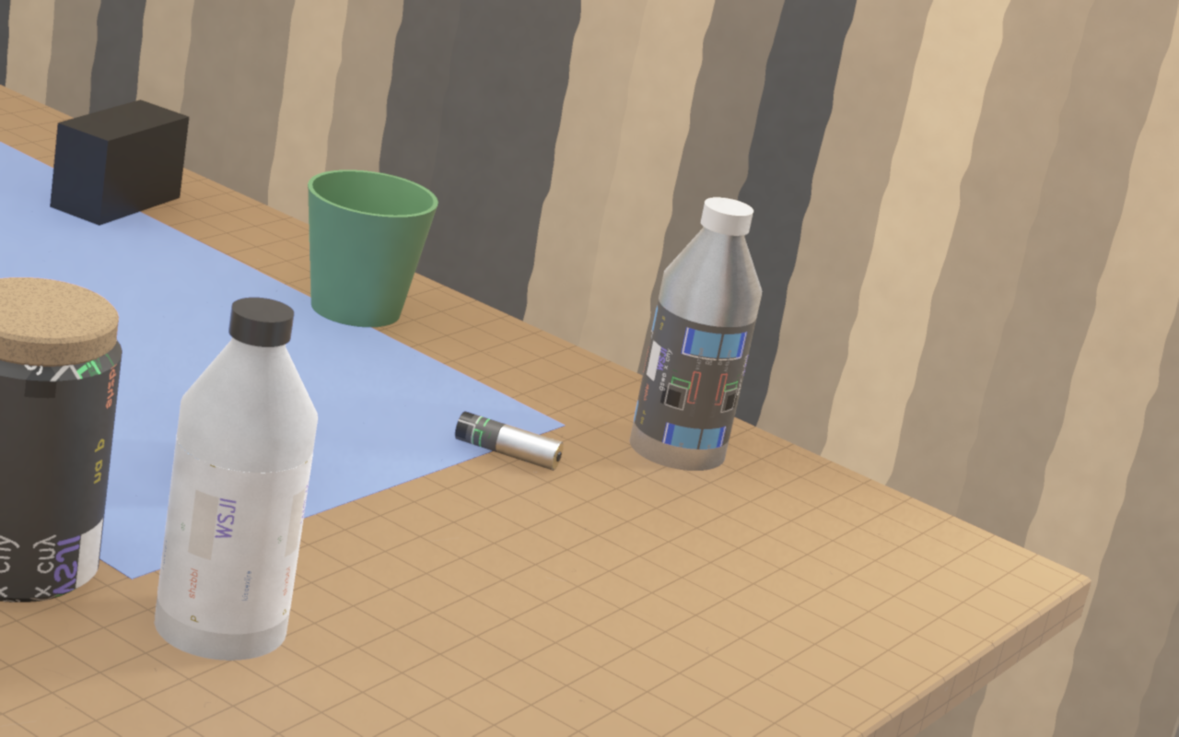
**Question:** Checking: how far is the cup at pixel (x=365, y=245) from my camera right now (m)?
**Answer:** 1.53 m.

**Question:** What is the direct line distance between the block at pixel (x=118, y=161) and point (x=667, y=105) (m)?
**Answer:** 0.43 m.

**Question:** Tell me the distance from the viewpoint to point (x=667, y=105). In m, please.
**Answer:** 1.81 m.

